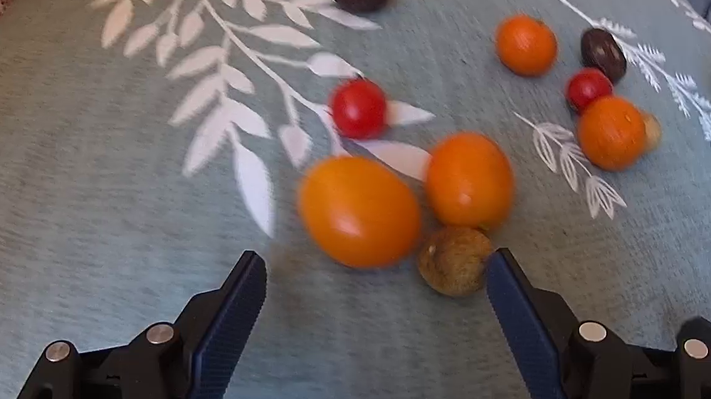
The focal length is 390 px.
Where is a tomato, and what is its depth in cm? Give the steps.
Pixel: (357, 109)
Edges: (356, 79), (362, 140)
Size in the image = √((362 − 356)² + (140 − 79)²) = 61 px
True size ≈ 2.7 cm
Depth = focal length × true size / size in the image = 390 × 2.7 / 61 = 17.3 cm
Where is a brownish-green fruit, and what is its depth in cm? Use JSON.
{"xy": [454, 261], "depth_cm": 12.7}
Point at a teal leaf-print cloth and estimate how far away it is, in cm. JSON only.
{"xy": [67, 179], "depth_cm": 13.7}
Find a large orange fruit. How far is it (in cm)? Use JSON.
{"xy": [357, 211], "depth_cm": 12.1}
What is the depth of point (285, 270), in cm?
13.3
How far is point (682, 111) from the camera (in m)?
0.232
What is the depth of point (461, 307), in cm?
13.1
